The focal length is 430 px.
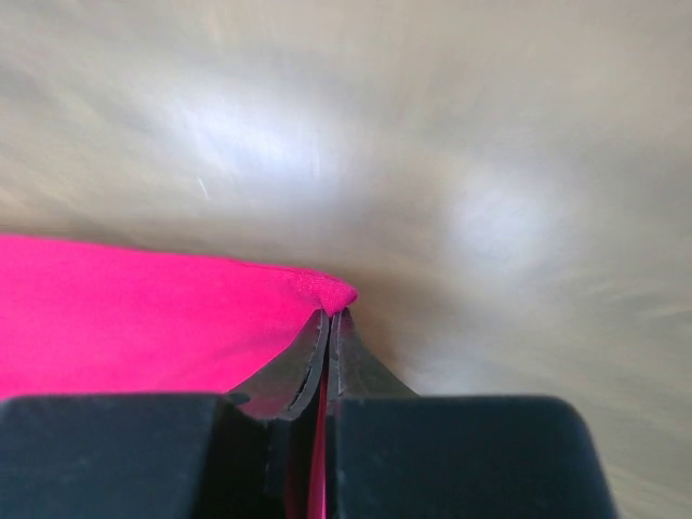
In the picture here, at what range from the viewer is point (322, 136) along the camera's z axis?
0.248 meters

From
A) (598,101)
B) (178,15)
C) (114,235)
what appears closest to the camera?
(598,101)

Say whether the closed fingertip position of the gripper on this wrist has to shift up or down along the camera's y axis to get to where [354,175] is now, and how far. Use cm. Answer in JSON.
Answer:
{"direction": "up", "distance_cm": 6.9}

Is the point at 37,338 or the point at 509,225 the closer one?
the point at 509,225

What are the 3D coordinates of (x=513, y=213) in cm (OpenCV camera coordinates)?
(9.0, -2.7, 23.4)

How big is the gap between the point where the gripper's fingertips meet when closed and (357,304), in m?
0.108

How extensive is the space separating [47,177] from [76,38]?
0.303 ft

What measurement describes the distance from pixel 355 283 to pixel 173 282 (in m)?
0.111

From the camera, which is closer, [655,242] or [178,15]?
[655,242]

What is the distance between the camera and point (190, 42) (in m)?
0.256

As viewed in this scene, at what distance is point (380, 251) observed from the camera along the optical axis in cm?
25.0

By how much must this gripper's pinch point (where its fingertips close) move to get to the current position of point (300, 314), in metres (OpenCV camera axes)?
(-0.023, 0.011, 0.098)

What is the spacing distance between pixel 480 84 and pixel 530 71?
0.085 feet

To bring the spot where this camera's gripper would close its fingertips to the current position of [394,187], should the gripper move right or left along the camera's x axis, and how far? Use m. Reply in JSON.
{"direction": "right", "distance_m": 0.031}

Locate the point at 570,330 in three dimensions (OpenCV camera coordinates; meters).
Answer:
(0.123, 0.037, 0.235)

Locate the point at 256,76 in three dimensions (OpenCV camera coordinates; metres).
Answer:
(-0.054, -0.110, 0.251)

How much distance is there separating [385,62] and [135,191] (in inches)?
6.90

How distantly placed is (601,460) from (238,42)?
320 mm

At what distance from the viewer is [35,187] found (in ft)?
0.944

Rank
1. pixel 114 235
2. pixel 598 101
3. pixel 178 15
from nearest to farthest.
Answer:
pixel 598 101, pixel 178 15, pixel 114 235

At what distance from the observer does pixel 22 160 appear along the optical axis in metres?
0.287

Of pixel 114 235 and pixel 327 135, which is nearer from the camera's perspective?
pixel 327 135

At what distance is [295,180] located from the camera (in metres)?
0.254

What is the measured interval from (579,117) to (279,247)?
0.180m

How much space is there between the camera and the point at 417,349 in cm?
25.2

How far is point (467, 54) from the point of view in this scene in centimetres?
22.9

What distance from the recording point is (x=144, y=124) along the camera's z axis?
26.8 centimetres
